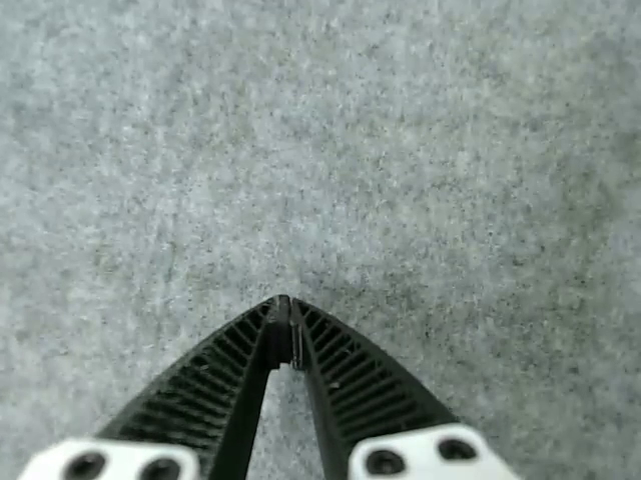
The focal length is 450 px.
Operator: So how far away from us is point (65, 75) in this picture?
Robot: Approximately 6 in.
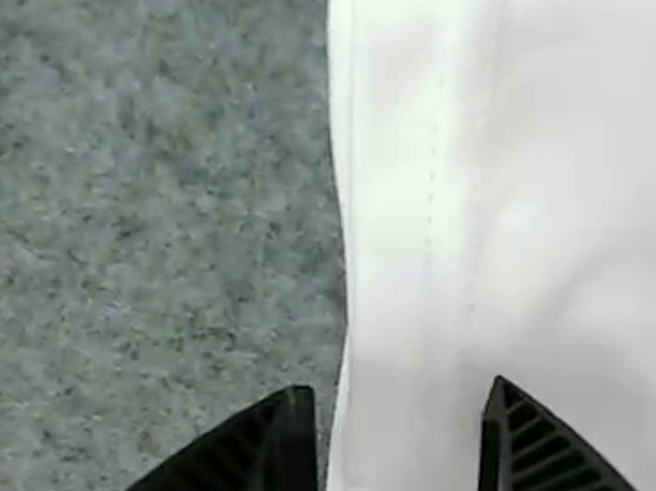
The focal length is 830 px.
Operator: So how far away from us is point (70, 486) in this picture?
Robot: Approximately 6 in.
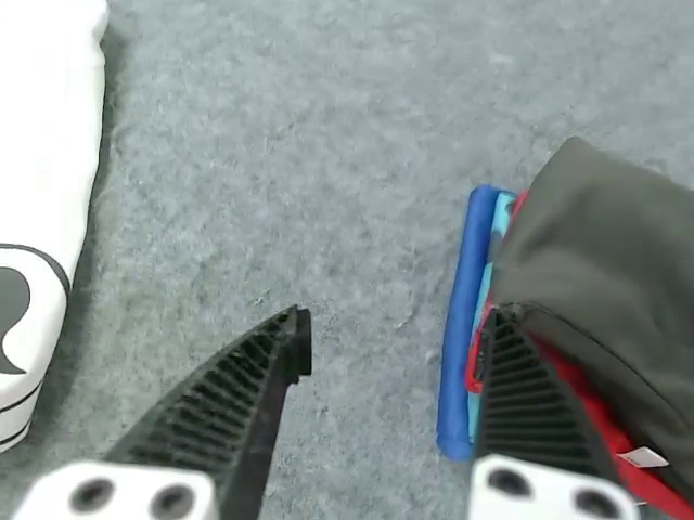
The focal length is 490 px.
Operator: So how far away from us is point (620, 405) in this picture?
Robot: Approximately 9 in.
